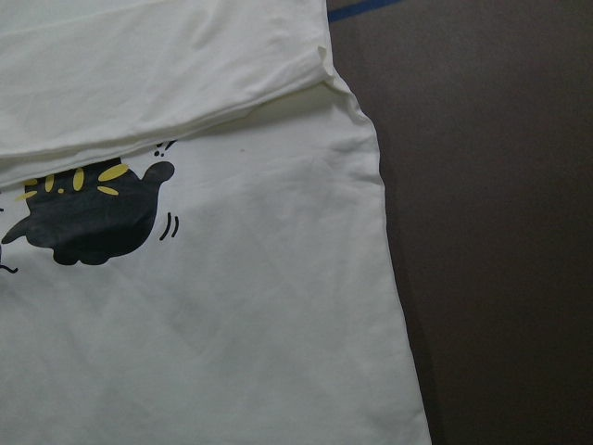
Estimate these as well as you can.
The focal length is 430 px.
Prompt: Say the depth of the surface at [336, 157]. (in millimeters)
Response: ~303 mm

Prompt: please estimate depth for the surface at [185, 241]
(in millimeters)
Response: ~318 mm

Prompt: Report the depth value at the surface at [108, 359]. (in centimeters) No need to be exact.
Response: ~32 cm

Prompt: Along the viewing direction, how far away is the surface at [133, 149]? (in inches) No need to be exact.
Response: ~14 in

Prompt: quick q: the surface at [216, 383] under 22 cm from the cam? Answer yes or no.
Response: no

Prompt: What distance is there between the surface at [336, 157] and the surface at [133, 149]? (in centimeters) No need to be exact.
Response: ~17 cm

